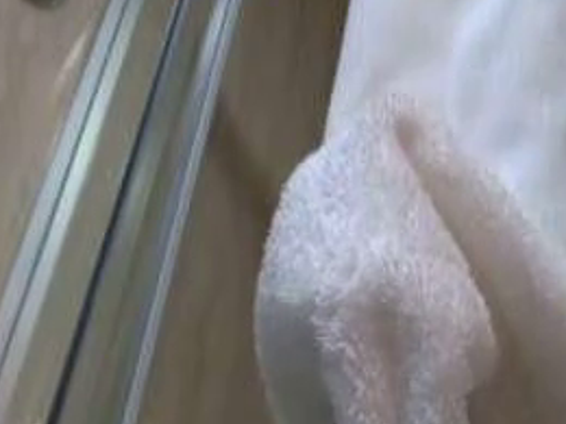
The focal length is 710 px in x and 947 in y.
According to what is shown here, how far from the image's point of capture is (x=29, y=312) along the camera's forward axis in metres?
0.874

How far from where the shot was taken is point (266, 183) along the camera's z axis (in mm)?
1216

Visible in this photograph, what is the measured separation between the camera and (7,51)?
1.028 meters

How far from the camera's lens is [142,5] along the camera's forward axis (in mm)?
1118

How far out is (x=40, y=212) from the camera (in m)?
0.950

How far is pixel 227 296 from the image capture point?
111.5cm

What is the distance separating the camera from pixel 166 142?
0.610 metres
